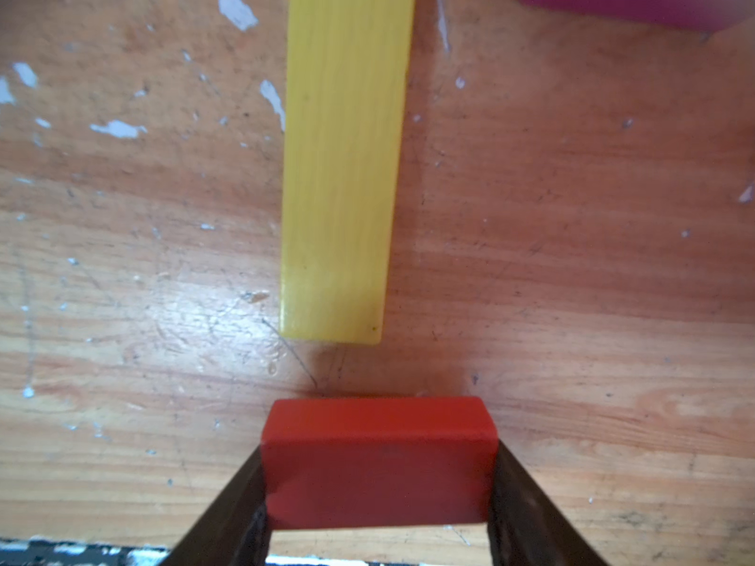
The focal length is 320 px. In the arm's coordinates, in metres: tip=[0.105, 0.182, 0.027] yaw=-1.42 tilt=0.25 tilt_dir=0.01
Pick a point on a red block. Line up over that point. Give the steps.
Red block: at (378, 436)
Where the gripper would land: (382, 457)
Offset right in the picture ~ -0.002 m
Offset up in the picture ~ 0.016 m
Picture right, in the arm's axes = (cos(yaw), sin(yaw)) = (cos(-1.42), sin(-1.42)) = (0.150, -0.989)
Picture up, in the arm's axes = (-sin(yaw), cos(yaw)) = (0.989, 0.150)
Move = offset right * picture right + offset up * picture up = -0.002 * (0.150, -0.989) + 0.016 * (0.989, 0.150) = (0.016, 0.004) m
New position = tip + move = (0.105, 0.182) + (0.016, 0.004) = (0.121, 0.186) m
Distance to move = sqrt(0.016**2 + 0.004**2) = 0.016 m
Lined up already (within 0.02 m)? 0.016 < 0.02, so yes
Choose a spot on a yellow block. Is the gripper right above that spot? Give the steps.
Yellow block: at (343, 171)
Where the gripper would land: (382, 457)
Offset right in the picture ~ -0.010 m
Offset up in the picture ~ 0.076 m
Picture right, in the arm's axes = (cos(yaw), sin(yaw)) = (cos(-1.42), sin(-1.42)) = (0.150, -0.989)
Picture up, in the arm's axes = (-sin(yaw), cos(yaw)) = (0.989, 0.150)
Move = offset right * picture right + offset up * picture up = -0.010 * (0.150, -0.989) + 0.076 * (0.989, 0.150) = (0.074, 0.021) m
New position = tip + move = (0.105, 0.182) + (0.074, 0.021) = (0.179, 0.203) m
Distance to move = sqrt(0.074**2 + 0.021**2) = 0.077 m
Lined up (within 0.02 m)? 0.077 >= 0.02, so no
